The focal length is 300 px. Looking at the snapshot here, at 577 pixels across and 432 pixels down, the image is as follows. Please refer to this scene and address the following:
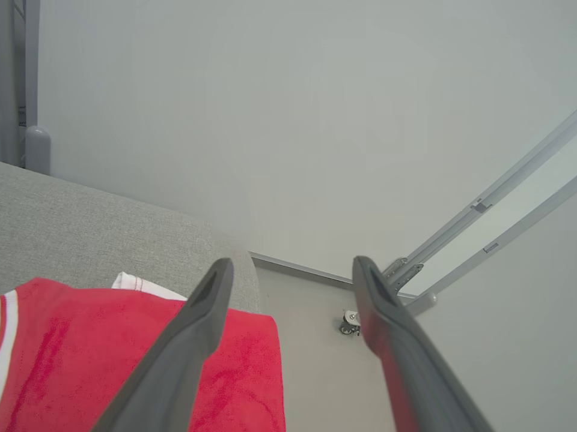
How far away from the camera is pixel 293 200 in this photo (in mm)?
666

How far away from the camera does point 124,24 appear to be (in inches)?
18.00

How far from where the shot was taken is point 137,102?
522mm

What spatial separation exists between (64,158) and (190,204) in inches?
9.59

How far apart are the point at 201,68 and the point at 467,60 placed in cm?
45.3

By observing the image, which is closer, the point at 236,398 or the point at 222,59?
the point at 236,398

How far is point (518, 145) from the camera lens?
2.040 ft

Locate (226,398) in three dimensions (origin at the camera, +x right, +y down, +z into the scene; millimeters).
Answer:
(-50, 147, 225)

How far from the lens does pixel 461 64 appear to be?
1.729ft

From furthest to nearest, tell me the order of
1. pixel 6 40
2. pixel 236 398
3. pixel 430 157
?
pixel 430 157 → pixel 6 40 → pixel 236 398

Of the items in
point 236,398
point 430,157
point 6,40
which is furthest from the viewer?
point 430,157

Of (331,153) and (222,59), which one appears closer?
(222,59)

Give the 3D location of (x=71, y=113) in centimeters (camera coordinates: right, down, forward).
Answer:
(-37.7, -17.9, 52.1)

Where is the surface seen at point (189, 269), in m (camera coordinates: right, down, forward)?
(-0.120, 0.065, 0.355)

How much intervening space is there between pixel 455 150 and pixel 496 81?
0.136 m

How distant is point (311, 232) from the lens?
2.387ft

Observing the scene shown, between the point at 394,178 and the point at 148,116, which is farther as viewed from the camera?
the point at 394,178

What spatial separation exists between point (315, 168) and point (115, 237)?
1.317 ft

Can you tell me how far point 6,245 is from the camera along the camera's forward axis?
268 mm

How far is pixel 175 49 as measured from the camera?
483 mm

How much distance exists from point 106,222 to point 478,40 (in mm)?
634

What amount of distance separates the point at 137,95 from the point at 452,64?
0.543m

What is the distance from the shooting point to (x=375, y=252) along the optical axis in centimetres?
78.4
